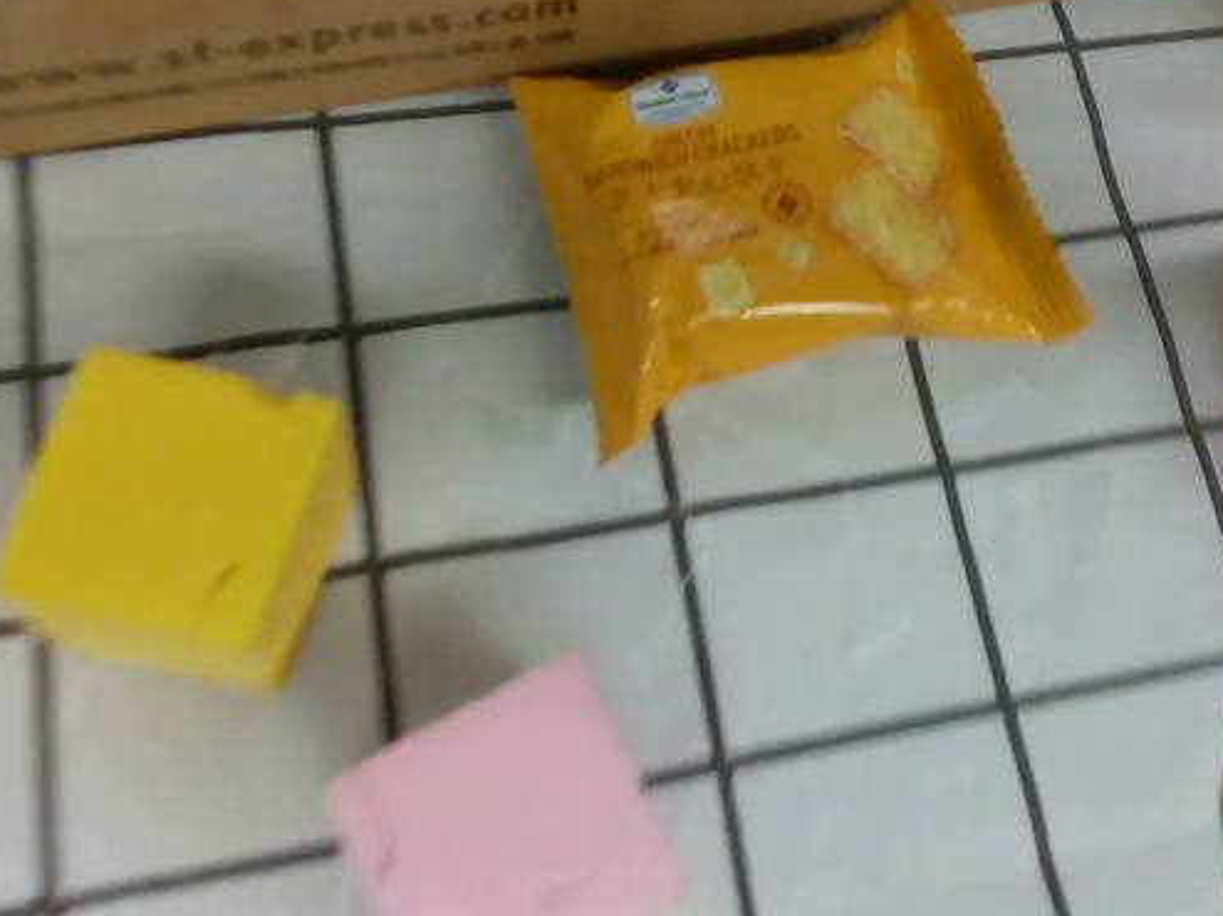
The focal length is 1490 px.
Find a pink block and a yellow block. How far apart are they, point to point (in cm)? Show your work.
Pink block: at (508, 828), depth ≈ 18.7 cm
Yellow block: at (172, 508), depth ≈ 19.6 cm
Difference in the image plane ≈ 6.0 cm
Depth difference = 19.6 − 18.7 = 0.9 cm
Distance = √(difference in the image plane² + depth difference²) = √(6.0² + 0.9²) = 6.1 cm
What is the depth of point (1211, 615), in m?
0.253
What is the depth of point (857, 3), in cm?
27.3
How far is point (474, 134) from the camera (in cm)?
26.5
